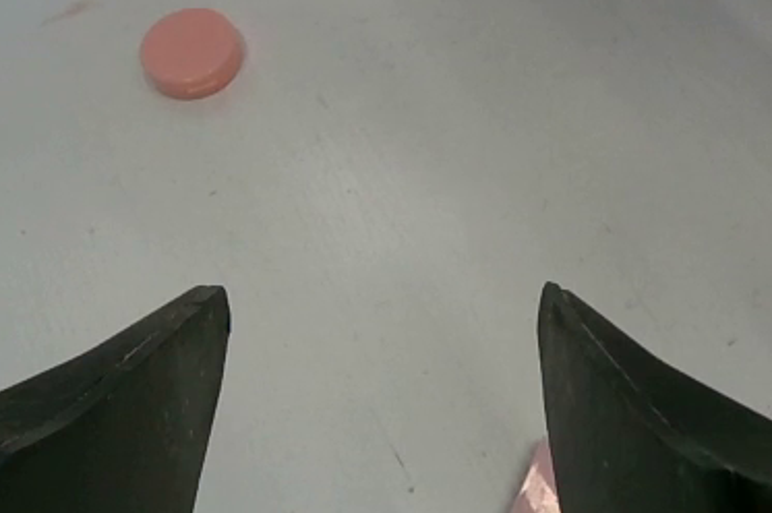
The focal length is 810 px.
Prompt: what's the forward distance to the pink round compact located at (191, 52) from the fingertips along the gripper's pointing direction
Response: ~0.279 m

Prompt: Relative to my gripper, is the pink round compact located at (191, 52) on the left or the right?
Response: left

